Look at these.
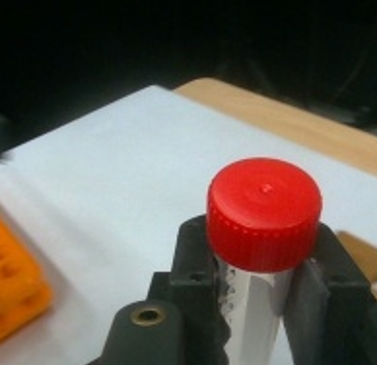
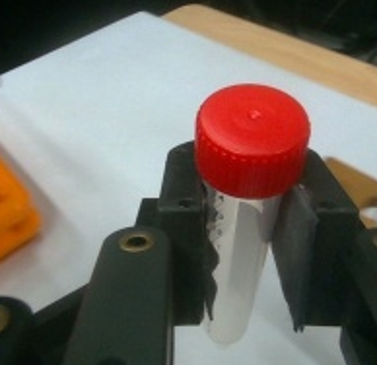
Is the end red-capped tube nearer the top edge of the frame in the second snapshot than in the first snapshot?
yes

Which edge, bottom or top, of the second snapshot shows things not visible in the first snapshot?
bottom

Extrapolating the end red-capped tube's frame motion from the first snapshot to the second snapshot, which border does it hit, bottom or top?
top

